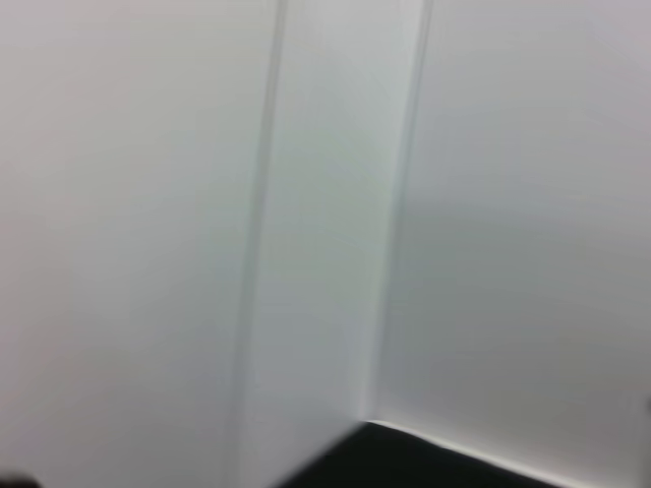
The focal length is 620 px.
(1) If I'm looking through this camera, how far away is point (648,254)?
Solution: 74.9 centimetres.
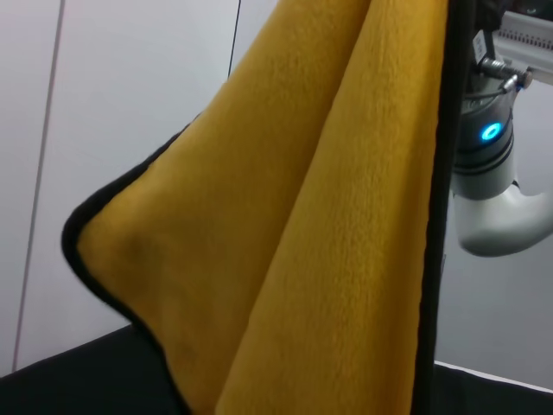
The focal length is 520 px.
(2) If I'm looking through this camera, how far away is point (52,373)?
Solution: 53.6 centimetres.
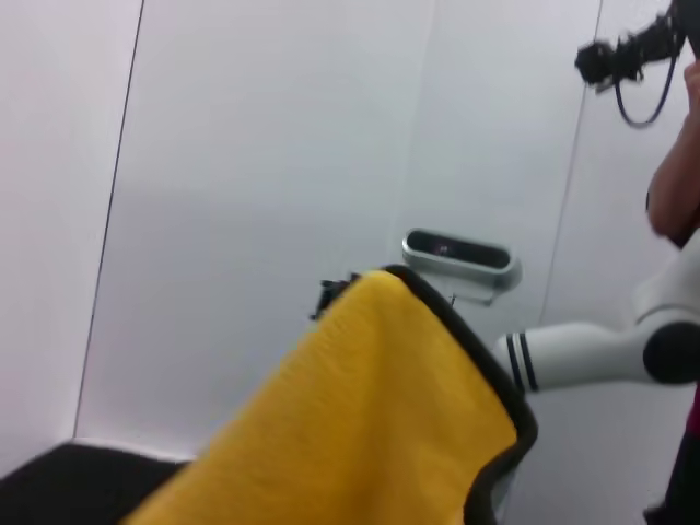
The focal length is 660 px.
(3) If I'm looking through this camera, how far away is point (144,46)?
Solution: 85.9 centimetres.
